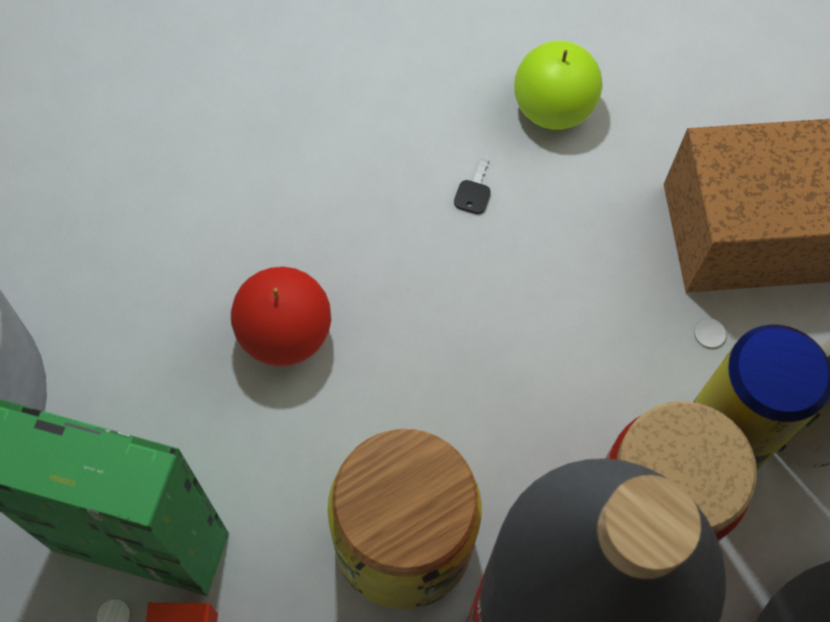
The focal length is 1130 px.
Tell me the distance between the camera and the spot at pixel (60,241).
Roughly 74.0 cm

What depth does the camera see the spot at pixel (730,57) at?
Roughly 81.0 cm

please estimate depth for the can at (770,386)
Roughly 56.4 cm

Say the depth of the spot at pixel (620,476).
Roughly 41.1 cm

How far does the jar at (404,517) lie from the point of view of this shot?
Roughly 56.8 cm

